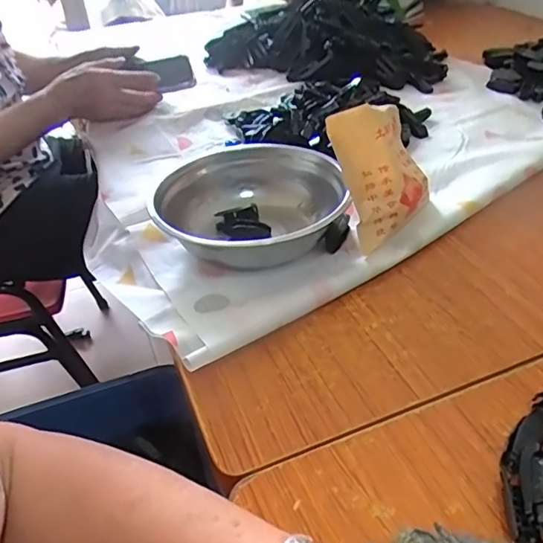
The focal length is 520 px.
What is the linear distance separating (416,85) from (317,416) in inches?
25.26

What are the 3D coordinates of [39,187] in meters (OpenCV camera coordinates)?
(-0.371, -0.135, 0.832)

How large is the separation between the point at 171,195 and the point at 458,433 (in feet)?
1.217

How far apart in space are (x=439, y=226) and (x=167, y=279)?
290 millimetres

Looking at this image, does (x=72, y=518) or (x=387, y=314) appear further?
(x=387, y=314)

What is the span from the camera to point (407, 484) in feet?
1.142

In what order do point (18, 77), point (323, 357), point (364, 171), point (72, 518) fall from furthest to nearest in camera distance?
point (18, 77)
point (364, 171)
point (323, 357)
point (72, 518)

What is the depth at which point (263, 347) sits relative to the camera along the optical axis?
1.466ft

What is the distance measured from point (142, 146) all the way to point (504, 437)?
0.585 m

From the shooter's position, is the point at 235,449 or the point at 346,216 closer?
the point at 235,449

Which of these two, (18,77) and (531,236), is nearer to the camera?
(531,236)

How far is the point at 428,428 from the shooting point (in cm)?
37.9

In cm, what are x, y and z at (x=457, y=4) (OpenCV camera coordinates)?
(43.4, -62.3, 121.6)

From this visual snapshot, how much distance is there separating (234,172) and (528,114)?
456 millimetres

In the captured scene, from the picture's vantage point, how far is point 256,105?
2.745 feet

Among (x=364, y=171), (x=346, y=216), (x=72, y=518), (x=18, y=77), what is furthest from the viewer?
(x=18, y=77)

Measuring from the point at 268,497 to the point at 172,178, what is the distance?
35.6cm

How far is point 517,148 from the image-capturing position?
0.681 m

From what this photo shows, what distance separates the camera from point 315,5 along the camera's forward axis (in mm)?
955

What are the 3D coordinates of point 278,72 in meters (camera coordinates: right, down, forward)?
(0.013, -0.364, 0.956)

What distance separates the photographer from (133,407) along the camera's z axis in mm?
823

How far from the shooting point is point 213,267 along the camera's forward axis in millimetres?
515

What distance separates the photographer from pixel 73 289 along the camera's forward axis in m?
1.324
